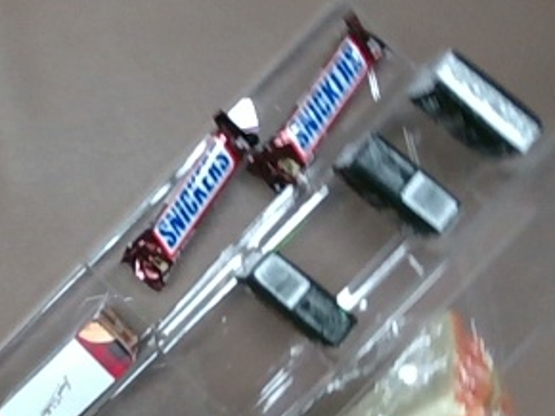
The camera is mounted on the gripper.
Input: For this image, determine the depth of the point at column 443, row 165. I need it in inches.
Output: Somewhere near 23.6 inches.
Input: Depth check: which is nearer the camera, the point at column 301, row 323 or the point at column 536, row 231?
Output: That would be the point at column 301, row 323.
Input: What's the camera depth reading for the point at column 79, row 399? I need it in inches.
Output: 18.4 inches or so.
